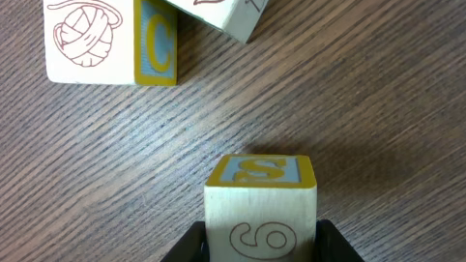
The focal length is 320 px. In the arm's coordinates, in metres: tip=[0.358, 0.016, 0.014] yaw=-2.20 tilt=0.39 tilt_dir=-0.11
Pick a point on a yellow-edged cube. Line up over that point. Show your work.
Yellow-edged cube: at (262, 209)
Going straight down, the gripper lands at: (260, 238)
Error right in the image ≈ 0.003 m
Error up in the image ≈ 0.013 m
Image right, in the arm's axes = (cos(yaw), sin(yaw)) = (cos(-2.20), sin(-2.20)) = (-0.589, -0.808)
Image up, in the arm's axes = (-sin(yaw), cos(yaw)) = (0.808, -0.589)
Move = error right × image right + error up × image up = 0.003 × (-0.589, -0.808) + 0.013 × (0.808, -0.589) = (0.009, -0.010) m
Goal = tip + move = (0.358, 0.016) + (0.009, -0.010) = (0.367, 0.006) m
Distance to move = √(0.009² + (-0.010)²) = 0.013 m
Lined up before the move (within 0.02 m)? 0.013 < 0.02, so yes
